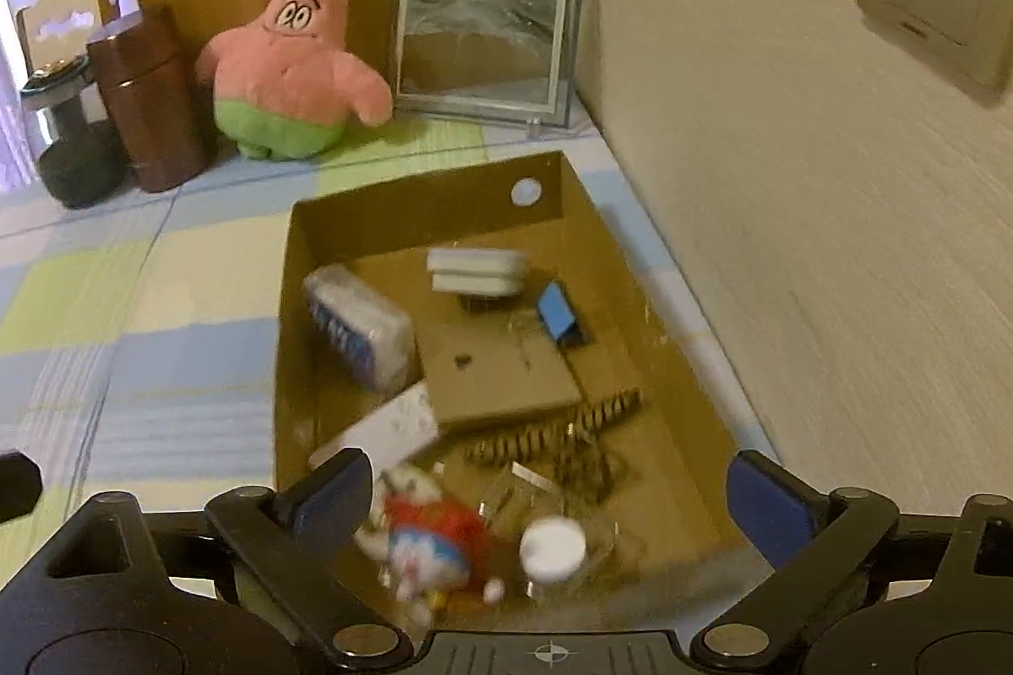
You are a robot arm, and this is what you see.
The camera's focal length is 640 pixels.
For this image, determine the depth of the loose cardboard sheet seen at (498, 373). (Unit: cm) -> ~37.9cm
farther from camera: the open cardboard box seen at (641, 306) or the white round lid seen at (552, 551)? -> The open cardboard box
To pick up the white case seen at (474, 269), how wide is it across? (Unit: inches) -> ~1.3in
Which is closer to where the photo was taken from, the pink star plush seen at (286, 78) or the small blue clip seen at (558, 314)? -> The small blue clip
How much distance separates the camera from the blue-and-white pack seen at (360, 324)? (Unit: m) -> ~0.359m
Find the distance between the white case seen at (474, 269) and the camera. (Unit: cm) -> ~40.5cm
